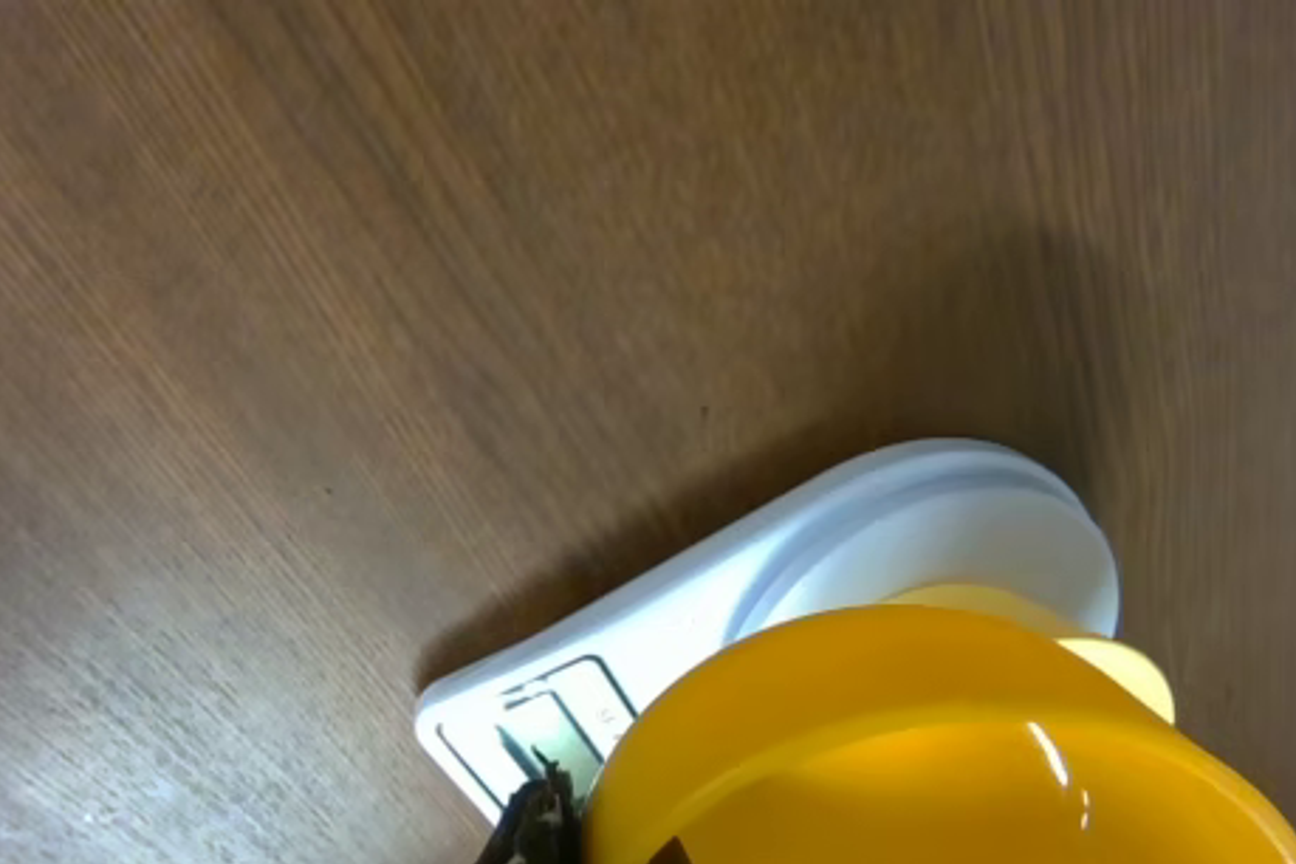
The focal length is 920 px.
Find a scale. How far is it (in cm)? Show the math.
Pixel: (938, 509)
Edge pixels: (420, 715), (1088, 515)
Size in the image = √((1088 − 420)² + (715 − 515)²) = 697 px
True size ≈ 21.2 cm
Distance from the camera = focal length × true size / size in the image = 920 × 21.2 / 697 = 28.0 cm
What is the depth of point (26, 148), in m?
0.193
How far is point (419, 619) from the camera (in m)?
0.275
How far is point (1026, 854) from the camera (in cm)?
10.3
